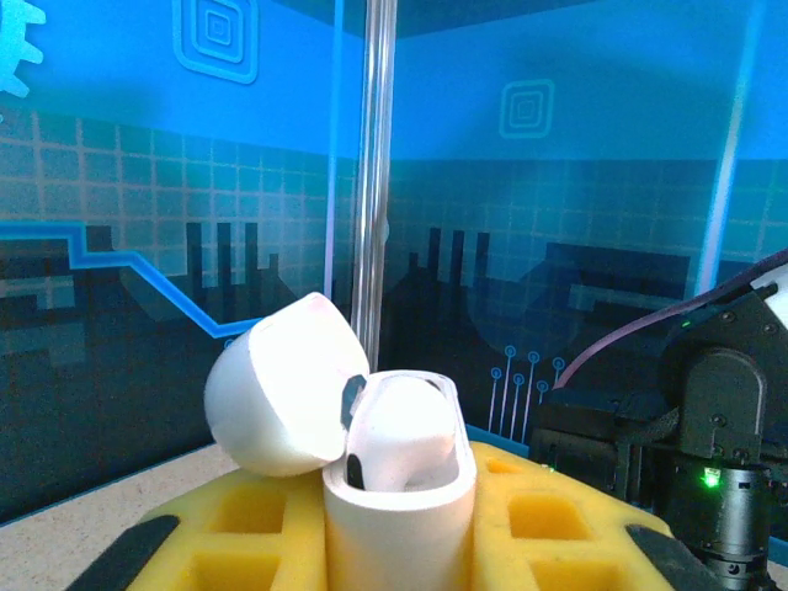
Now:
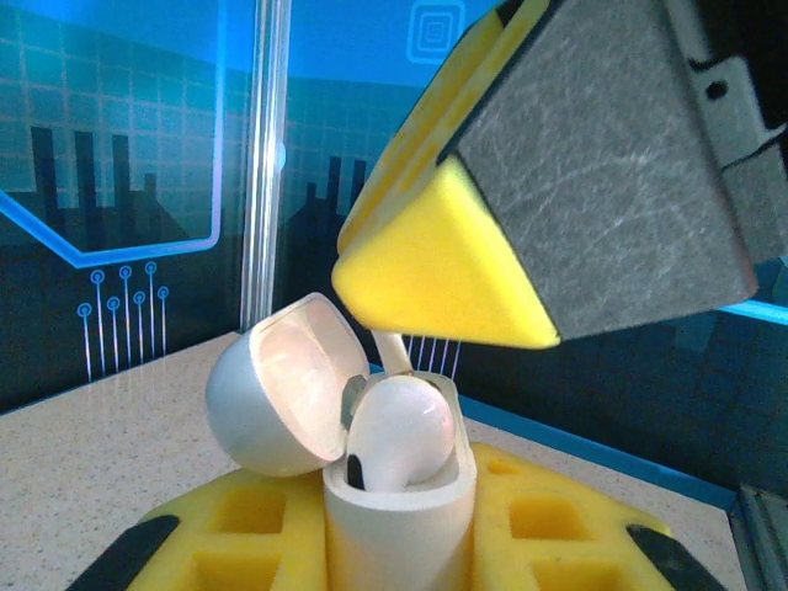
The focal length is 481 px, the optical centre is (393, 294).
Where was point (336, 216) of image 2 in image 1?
[437, 282]
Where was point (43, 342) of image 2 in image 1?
[186, 403]
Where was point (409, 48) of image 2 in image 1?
[501, 126]
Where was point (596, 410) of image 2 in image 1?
hidden
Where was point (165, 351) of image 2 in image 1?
hidden
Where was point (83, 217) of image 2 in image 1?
[220, 293]
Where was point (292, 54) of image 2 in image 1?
[394, 140]
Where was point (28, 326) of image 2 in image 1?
[176, 389]
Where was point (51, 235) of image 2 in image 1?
[196, 310]
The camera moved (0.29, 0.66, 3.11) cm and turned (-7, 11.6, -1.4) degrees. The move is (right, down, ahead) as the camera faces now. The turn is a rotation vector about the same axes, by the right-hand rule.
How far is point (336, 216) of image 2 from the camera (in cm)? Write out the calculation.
Same point in image 1: (437, 282)
Lens distortion: small
Corrected for the turn = (437, 282) rotated by (7, -11.6, 1.4) degrees = (340, 222)
Parallax in y = 222 - 216 = 6 px, too small to triangulate
Depth ≈ 73.6 cm
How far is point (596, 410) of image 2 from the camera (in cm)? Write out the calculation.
Same point in image 1: hidden, so can't triangulate
Depth ≈ 61.1 cm
